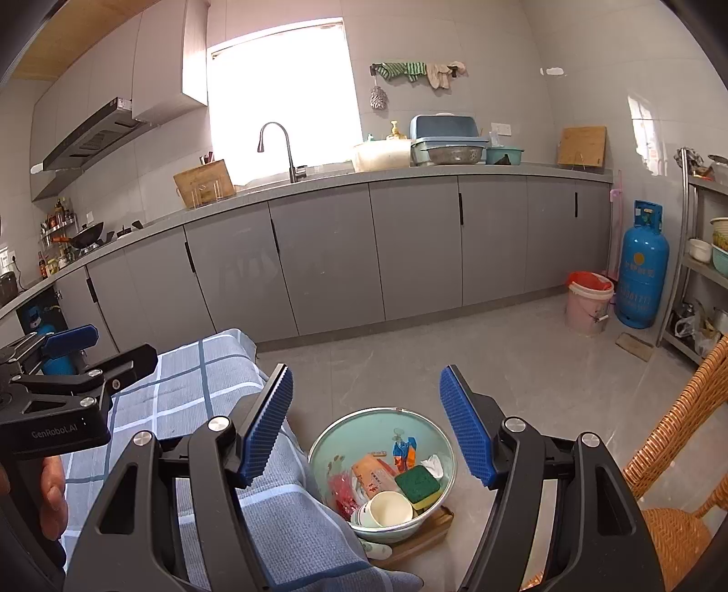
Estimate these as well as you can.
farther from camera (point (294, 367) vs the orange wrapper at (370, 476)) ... Point (294, 367).
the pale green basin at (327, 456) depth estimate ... 41 centimeters.
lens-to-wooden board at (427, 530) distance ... 40 centimeters.
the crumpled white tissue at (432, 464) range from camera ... 40 centimeters.
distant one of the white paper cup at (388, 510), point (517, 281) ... Point (517, 281).
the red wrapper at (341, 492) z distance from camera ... 39 centimeters.
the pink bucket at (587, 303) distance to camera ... 99 centimeters.
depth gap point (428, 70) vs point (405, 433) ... 83 centimeters.
